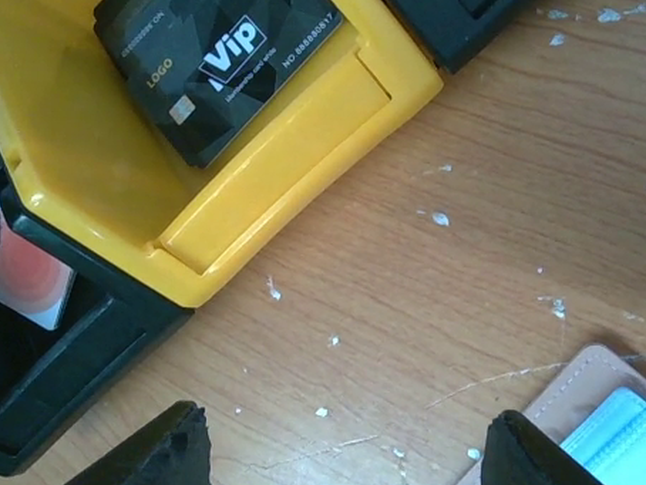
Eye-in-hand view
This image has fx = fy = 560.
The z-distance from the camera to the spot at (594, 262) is 17 centimeters.
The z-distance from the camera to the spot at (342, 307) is 21 centimeters.
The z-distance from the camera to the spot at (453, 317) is 19 centimeters.
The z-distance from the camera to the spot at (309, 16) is 22 centimeters.
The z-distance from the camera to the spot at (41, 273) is 27 centimeters.
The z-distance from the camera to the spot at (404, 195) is 20 centimeters.
